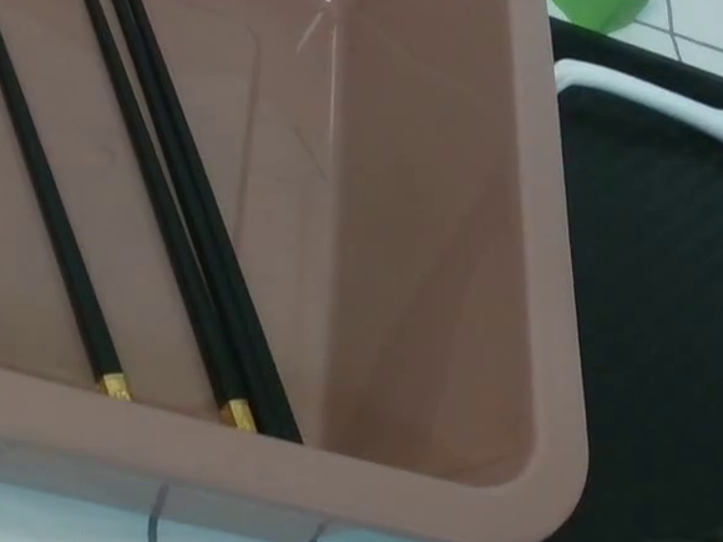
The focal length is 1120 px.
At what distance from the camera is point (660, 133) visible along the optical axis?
50.4 centimetres

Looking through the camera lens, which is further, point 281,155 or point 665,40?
point 665,40

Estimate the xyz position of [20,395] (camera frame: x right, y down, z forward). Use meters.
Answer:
(-0.064, 0.023, 0.205)

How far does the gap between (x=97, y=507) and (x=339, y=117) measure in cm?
18.9

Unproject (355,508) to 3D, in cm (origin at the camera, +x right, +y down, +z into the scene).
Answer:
(-0.1, 4.8, 22.6)

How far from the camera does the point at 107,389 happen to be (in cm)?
31.1

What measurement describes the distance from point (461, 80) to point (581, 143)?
0.132 meters

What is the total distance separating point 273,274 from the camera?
1.216 feet

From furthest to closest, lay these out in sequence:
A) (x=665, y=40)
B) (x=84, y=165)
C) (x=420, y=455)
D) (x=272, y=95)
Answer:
(x=665, y=40) → (x=272, y=95) → (x=84, y=165) → (x=420, y=455)

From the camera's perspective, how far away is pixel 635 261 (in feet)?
1.456

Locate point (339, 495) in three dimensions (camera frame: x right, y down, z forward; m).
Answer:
(-0.004, 0.045, 0.226)

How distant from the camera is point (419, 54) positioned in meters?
0.387

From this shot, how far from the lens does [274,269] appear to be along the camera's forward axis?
0.372 meters

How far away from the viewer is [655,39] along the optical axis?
1.841ft

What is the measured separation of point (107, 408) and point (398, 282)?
14.6cm

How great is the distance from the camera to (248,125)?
0.405m

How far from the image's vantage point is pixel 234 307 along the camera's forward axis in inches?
13.70

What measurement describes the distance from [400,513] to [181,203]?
0.556ft

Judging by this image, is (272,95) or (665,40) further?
(665,40)

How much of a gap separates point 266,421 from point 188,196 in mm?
85

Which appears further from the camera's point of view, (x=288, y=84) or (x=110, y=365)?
(x=288, y=84)

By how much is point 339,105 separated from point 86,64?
3.81 inches

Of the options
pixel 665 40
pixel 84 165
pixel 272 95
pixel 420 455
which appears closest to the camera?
pixel 420 455
